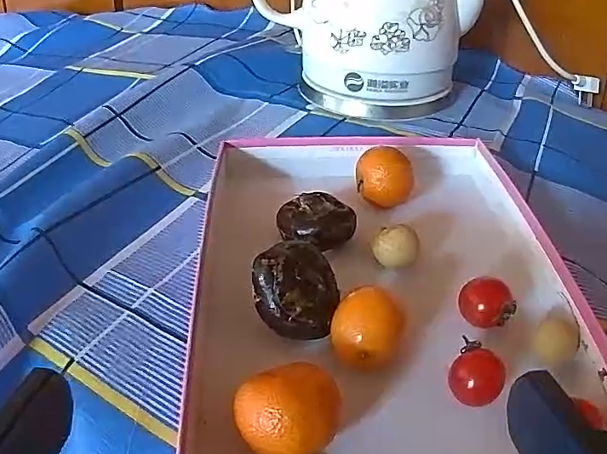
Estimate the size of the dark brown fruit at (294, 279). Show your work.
Actual size ≈ 4.6 cm
Endpoints: (290, 241), (301, 339)
Size in pixels = √((301 - 290)² + (339 - 241)²) = 99 px
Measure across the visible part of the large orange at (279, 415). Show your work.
Actual size ≈ 4.1 cm
Endpoints: (238, 431), (340, 394)
Size in pixels = √((340 - 238)² + (431 - 394)²) = 109 px
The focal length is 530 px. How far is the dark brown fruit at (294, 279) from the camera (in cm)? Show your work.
Distance = focal length × actual size / size in pixels = 530 × 4.6 / 99 = 24.6 cm
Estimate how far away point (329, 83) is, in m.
0.46
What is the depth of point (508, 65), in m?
0.57
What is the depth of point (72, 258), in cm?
28.9
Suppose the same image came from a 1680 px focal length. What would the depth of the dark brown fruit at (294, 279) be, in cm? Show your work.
Distance = focal length × actual size / size in pixels = 1680 × 4.6 / 99 = 78.1 cm
